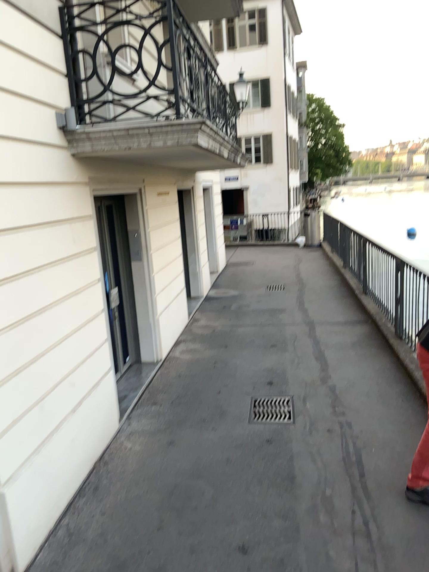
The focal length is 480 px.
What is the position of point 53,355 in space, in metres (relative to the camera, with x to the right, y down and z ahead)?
(-1.11, 0.49, 3.28)

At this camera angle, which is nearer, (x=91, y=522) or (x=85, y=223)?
(x=91, y=522)

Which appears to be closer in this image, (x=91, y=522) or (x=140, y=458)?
(x=91, y=522)

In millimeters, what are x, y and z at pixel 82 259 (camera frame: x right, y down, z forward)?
(-1074, -203, 3857)

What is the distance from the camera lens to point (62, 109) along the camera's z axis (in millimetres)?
3570

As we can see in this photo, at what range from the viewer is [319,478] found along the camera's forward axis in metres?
3.44

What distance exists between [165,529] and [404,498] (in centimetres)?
158

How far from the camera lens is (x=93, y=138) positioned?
3.59 m

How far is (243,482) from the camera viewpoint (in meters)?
3.45

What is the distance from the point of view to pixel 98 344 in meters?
4.08

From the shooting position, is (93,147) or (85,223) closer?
(93,147)

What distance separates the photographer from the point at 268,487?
11.1ft

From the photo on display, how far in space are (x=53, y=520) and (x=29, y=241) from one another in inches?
71.9

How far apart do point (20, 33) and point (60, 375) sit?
7.41 ft

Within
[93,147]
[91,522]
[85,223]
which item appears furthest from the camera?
[85,223]

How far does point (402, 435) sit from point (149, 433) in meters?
2.15

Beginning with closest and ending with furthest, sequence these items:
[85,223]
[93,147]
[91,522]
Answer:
[91,522], [93,147], [85,223]

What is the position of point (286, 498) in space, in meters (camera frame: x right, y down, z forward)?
(0.48, 1.46, 3.25)

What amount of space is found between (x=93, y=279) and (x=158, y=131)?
1340mm

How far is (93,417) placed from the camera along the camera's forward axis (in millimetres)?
3895

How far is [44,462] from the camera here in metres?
3.06

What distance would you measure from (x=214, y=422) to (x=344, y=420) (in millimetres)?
1162

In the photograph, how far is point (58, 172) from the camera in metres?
3.45
